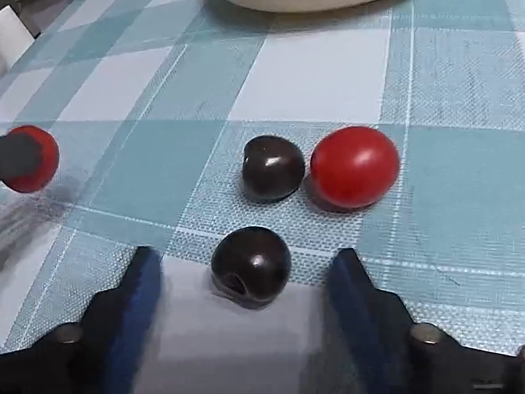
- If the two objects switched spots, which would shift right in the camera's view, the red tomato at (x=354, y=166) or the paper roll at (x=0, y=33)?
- the paper roll
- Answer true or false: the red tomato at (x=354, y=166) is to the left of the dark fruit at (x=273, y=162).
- false
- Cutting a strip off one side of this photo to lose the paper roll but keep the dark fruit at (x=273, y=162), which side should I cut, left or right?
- left
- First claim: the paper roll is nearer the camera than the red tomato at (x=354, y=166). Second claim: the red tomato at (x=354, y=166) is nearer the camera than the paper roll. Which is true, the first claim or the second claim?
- the second claim
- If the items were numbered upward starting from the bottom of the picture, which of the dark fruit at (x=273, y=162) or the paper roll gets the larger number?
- the paper roll
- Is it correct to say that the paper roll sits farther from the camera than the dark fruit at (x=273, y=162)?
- yes
